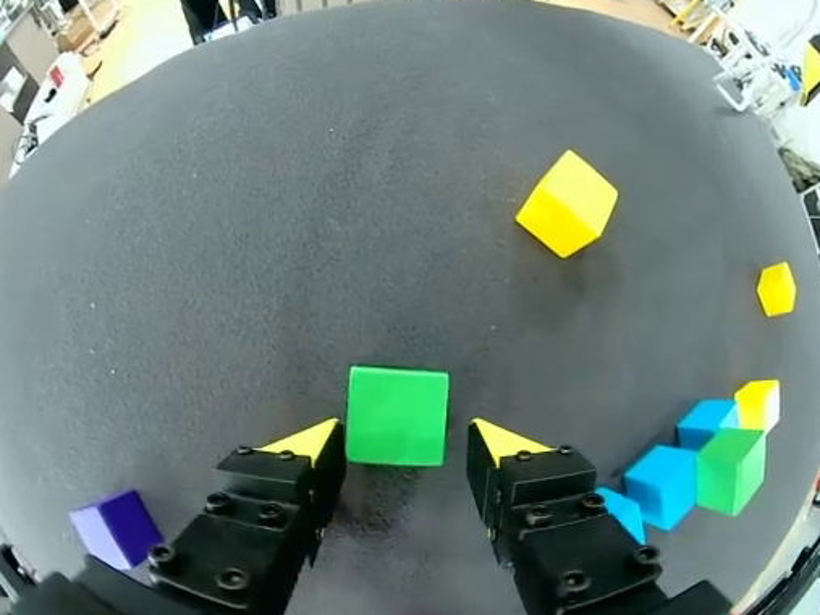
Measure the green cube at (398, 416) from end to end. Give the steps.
Real size ≈ 2.9 cm
Edges: (348, 413), (445, 420)
Size in pixels = √((445 - 348)² + (420 - 413)²) = 97 px
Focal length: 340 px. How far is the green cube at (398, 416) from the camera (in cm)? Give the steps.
Distance = focal length · real size / size in pixels = 340 · 2.9 / 97 = 10.2 cm
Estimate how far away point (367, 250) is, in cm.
13.7
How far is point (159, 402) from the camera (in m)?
0.111
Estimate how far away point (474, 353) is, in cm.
13.5
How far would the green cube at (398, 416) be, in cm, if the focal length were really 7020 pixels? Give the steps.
Distance = focal length · real size / size in pixels = 7020 · 2.9 / 97 = 209.9 cm
